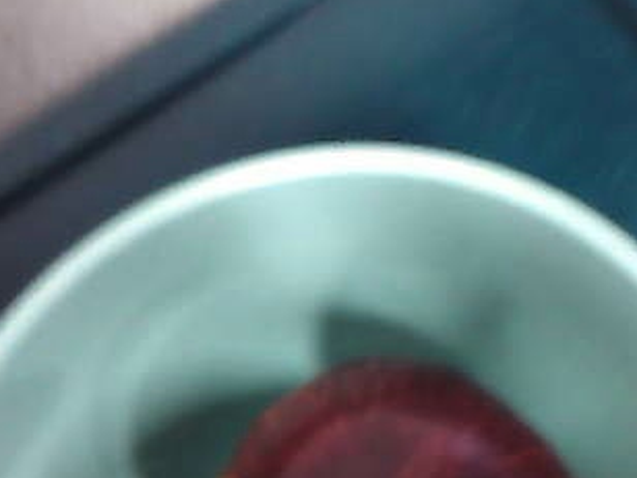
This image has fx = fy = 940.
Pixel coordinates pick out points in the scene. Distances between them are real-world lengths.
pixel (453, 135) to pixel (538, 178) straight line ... 22 millimetres
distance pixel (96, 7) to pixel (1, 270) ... 61 millimetres
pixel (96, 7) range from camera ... 212 millimetres
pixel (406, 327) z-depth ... 190 millimetres
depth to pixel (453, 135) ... 210 millimetres
